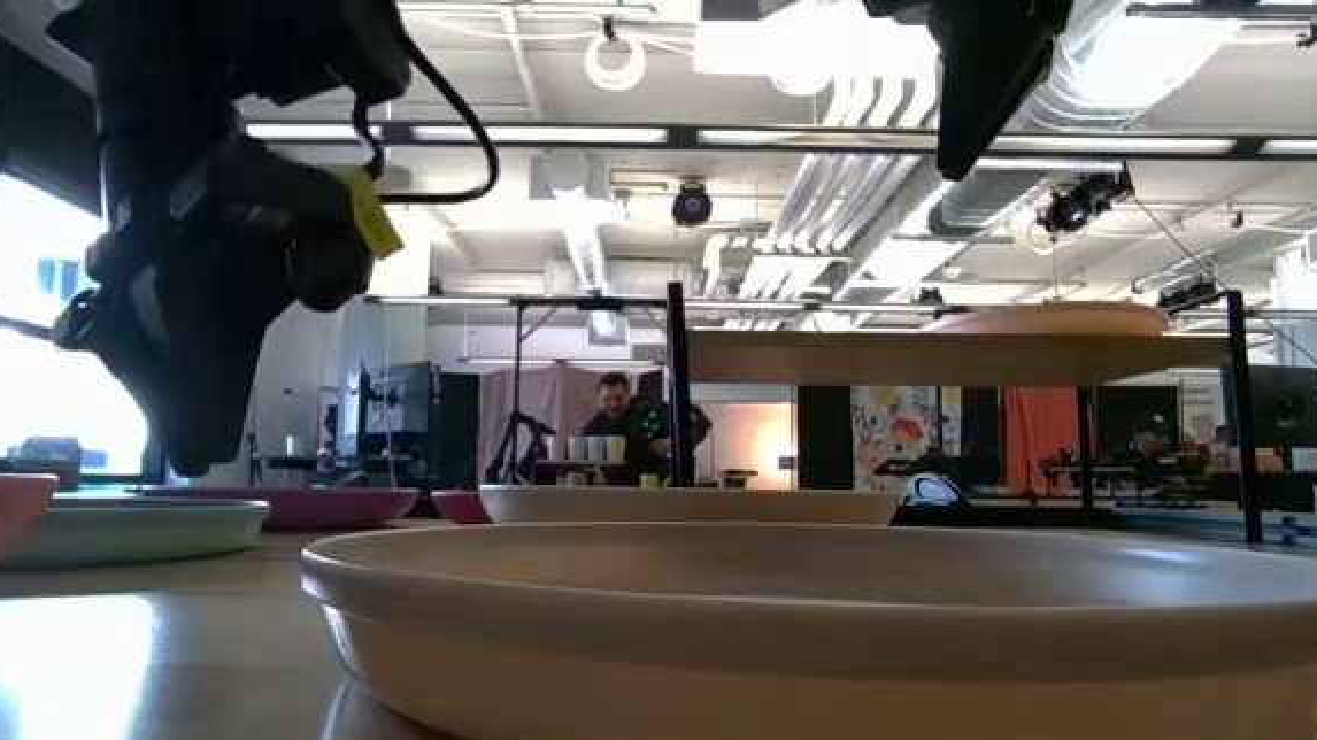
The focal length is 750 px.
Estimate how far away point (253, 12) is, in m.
0.30
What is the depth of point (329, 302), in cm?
39.1
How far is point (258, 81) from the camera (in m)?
0.32
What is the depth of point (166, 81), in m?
0.31
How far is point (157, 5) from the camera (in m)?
0.32
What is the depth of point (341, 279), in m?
0.37
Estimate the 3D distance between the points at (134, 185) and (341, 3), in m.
0.11
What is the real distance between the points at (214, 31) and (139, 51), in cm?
3.6
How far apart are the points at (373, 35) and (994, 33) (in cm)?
29.7
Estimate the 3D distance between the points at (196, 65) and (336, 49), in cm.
6.5
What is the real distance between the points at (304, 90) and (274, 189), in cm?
9.2
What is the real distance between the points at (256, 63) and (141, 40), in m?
0.05
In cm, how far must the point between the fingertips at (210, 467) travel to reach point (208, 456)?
1.7
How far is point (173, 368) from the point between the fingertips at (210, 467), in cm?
4.7
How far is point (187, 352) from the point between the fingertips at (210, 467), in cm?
5.2
